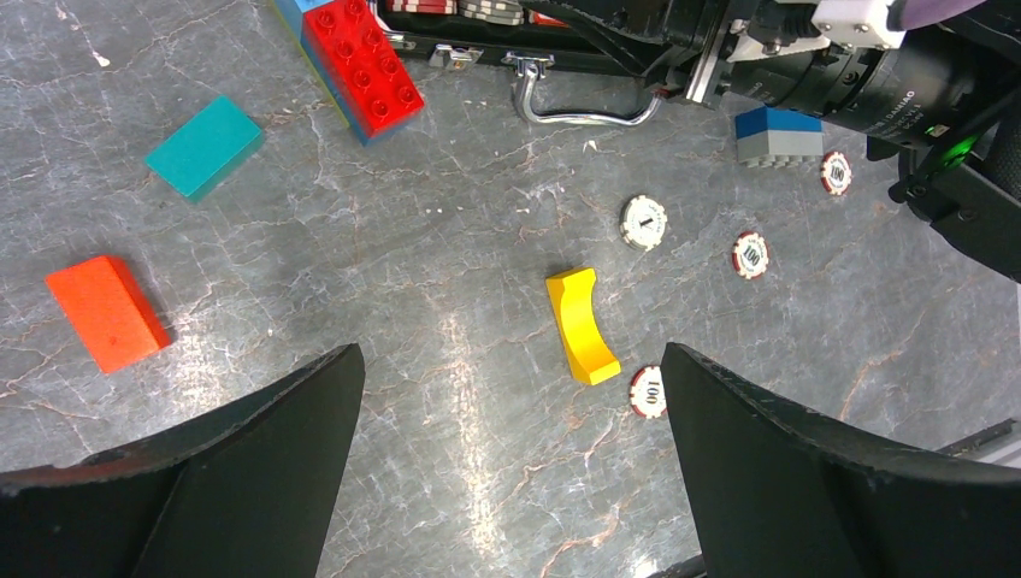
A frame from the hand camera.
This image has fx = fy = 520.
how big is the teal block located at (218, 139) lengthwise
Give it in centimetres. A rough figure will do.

5

